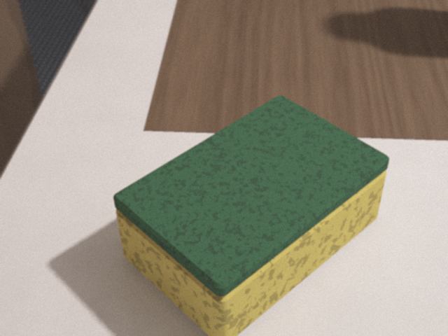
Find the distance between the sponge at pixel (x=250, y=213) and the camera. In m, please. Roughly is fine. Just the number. 0.22
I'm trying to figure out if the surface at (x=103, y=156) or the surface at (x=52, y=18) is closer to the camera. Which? surface at (x=103, y=156)
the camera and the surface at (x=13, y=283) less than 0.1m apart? no
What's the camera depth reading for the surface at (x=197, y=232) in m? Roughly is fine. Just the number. 0.21
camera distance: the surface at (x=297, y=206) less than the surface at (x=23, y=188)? yes
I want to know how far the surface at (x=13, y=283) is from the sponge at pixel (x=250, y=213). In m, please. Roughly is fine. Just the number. 0.10
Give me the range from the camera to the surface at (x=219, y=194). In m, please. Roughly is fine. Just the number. 0.23
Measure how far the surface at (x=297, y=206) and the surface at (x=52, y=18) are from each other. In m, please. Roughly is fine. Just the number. 2.23
